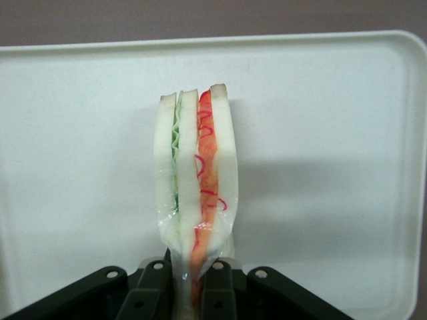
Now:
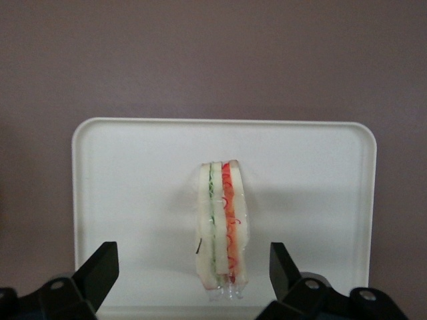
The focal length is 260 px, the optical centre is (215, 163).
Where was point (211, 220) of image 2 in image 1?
[171, 196]
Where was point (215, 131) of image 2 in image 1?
[179, 60]
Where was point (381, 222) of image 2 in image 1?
out of view
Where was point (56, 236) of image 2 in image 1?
out of view
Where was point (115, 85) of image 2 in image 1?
out of view
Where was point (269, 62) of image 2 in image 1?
out of view
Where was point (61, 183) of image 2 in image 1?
out of view
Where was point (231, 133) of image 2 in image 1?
[203, 63]
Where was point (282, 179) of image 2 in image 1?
[285, 129]
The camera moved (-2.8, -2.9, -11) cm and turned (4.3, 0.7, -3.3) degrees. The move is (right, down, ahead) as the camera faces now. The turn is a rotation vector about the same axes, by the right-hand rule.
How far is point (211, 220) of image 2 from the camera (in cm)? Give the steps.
Match in image 1: (171, 196)
Lens distortion: small
Corrected for the turn = (171, 196) rotated by (-4.3, -0.7, 3.3) degrees = (165, 213)
Parallax in x = 165 - 211 = -46 px
Pixels from centre = 165 - 215 = -50 px
Depth = (focal length · move right - pixels from centre · move ahead) / parallax = (260 · (-2.8) - (-50) · (-11)) / (-46) = (-728 - 550) / (-46) = -1278 / (-46) = 27.8 cm
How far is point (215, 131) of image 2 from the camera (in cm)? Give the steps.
Match in image 1: (179, 60)
Lens distortion: small
Corrected for the turn = (179, 60) rotated by (-4.3, -0.7, 3.3) degrees = (182, 80)
Parallax in y = 80 - 131 = -51 px
Pixels from centre = 80 - 163 = -83 px
Depth = (focal length · move down - pixels from centre · move ahead) / parallax = (260 · (-2.9) - (-83) · (-11)) / (-51) = (-754 - 913) / (-51) = -1667 / (-51) = 32.7 cm
